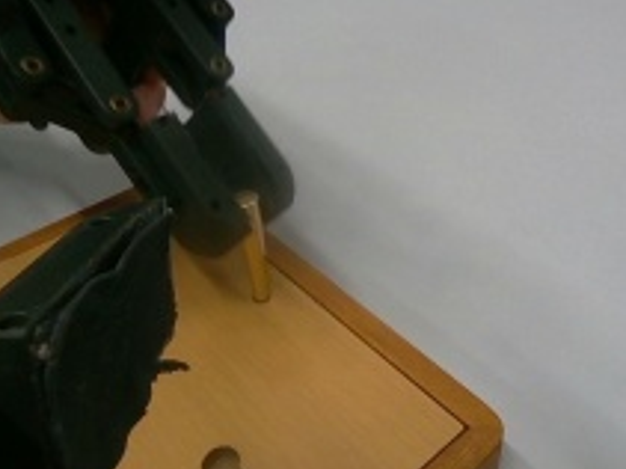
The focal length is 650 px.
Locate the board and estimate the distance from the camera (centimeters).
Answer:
[324,399], 19.1 centimeters

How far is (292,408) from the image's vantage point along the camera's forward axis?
0.623ft

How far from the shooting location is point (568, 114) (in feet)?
1.067

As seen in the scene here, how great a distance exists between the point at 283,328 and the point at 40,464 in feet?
0.481

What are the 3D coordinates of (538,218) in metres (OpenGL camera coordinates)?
(0.094, 0.007, -0.263)

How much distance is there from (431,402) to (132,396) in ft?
0.392

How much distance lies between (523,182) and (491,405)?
12.1cm

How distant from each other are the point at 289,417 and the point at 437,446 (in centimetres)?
4.3

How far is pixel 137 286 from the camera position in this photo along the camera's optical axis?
8.3 cm

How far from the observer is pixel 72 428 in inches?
2.71

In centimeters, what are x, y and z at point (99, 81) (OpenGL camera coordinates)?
(-5.5, 3.9, -16.8)

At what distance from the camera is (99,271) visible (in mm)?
76

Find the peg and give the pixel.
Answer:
(253, 244)

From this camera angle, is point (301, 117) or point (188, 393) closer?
point (188, 393)

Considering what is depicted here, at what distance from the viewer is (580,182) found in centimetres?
27.8

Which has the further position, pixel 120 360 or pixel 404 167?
pixel 404 167

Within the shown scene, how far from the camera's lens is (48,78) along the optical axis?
17.1 cm

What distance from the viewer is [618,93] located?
1.109 feet

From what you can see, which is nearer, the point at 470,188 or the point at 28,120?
the point at 28,120
